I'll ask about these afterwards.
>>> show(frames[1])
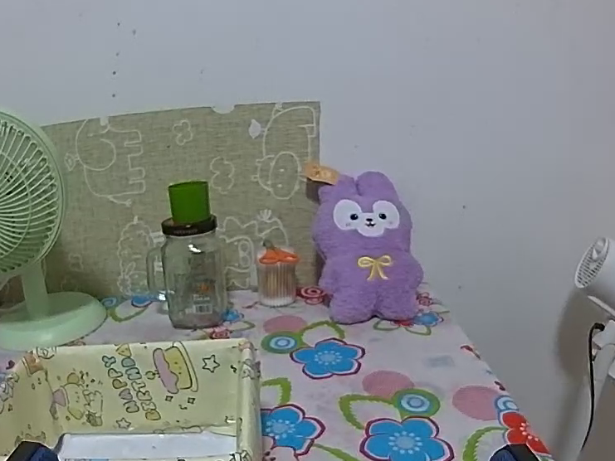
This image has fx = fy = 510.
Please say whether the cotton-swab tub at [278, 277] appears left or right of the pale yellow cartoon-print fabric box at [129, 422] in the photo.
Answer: Right.
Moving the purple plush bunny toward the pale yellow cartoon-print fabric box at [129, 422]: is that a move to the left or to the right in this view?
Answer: Left.
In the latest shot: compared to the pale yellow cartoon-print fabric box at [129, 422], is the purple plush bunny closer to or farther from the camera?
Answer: Farther.
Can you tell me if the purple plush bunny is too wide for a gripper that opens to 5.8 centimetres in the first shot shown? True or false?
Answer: True.
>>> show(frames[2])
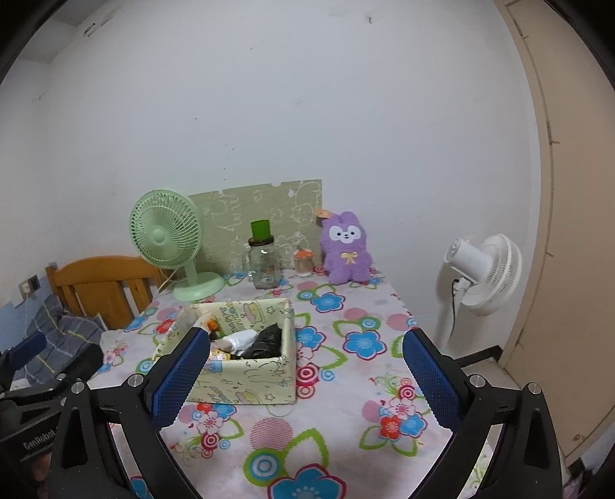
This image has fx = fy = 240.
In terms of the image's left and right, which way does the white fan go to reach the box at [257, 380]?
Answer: Left.
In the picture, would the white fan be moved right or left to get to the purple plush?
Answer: Left.
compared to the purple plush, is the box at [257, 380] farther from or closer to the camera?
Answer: Closer.
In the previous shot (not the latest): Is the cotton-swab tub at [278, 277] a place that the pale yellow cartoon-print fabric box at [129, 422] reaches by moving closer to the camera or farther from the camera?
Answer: Farther.
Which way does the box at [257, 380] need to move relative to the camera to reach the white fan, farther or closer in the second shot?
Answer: Farther.
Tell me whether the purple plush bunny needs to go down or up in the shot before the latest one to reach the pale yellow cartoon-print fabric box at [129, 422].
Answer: Down.
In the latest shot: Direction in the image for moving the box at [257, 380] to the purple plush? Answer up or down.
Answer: Up.
